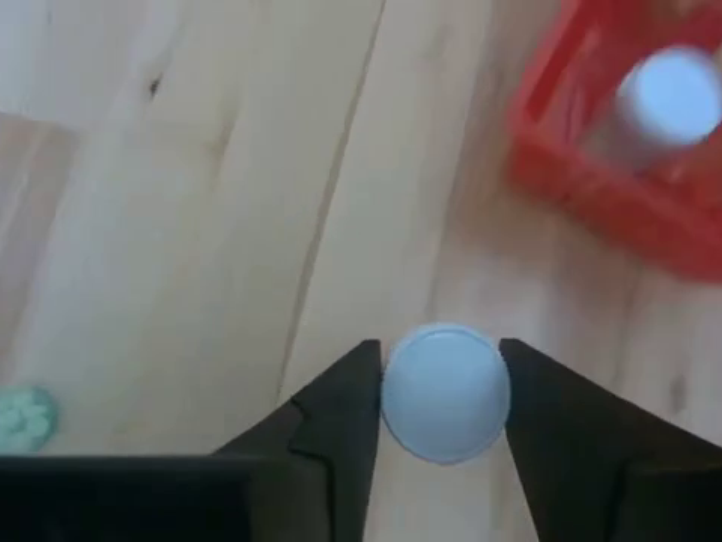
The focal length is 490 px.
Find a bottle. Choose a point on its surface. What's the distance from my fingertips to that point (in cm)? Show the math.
Where the fingertips would meet: pixel (441, 356), depth ≈ 10.9 cm
Bottle: pixel (445, 393), depth ≈ 9.4 cm
Ahead = object depth - fingertip depth = 9.4 - 10.9 = -1.5 cm
Right of the fingertips ≈ -0.1 cm
Down from the fingertips ≈ 0.5 cm
Straight-line distance = sqrt(ahead^2 + right^2 + down^2) = sqrt((-1.5)^2 + (-0.1)^2 + 0.5^2) = 1.6 cm
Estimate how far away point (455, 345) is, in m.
0.10
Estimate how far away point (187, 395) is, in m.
0.17
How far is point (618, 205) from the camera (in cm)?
15.4
